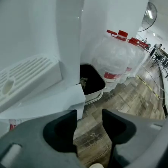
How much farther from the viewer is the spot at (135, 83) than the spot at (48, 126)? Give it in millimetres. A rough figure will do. 611 mm
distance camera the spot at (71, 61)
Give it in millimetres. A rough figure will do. 72 mm
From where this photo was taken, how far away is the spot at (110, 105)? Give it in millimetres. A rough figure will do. 474 mm
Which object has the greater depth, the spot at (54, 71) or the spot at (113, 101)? The spot at (113, 101)
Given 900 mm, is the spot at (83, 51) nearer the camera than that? Yes
